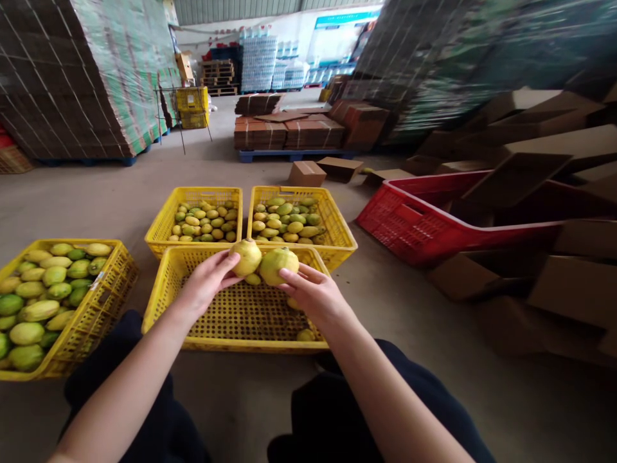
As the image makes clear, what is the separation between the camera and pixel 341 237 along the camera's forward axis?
0.91 m

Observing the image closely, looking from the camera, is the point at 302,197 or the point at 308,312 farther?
the point at 302,197

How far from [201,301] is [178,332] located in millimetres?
55

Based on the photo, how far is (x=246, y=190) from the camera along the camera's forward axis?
4.537 feet

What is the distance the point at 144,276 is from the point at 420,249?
1.21 metres

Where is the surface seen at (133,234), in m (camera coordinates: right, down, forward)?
(-0.889, 0.026, 0.846)

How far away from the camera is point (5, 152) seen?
0.80m

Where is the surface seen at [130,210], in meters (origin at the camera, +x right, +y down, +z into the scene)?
(-1.033, -0.177, 0.957)

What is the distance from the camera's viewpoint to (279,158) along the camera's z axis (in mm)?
1908

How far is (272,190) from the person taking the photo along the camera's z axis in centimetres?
104.7

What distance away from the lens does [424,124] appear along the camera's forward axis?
2.29m

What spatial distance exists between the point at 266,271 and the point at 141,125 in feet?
7.13

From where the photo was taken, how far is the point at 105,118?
0.99 m

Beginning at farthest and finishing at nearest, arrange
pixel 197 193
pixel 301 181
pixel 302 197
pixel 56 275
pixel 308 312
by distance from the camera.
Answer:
pixel 301 181 → pixel 302 197 → pixel 197 193 → pixel 56 275 → pixel 308 312

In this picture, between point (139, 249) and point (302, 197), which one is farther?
point (302, 197)

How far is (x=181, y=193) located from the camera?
0.88 m

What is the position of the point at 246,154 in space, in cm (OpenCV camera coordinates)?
(-47.0, -86.5, 168.1)

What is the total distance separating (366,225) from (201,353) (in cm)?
111.9

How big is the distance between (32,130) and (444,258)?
276.3 centimetres

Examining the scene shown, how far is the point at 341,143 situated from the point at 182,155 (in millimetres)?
1389

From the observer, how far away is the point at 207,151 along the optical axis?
1835mm

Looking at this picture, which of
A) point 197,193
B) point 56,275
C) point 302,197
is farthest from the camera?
point 302,197
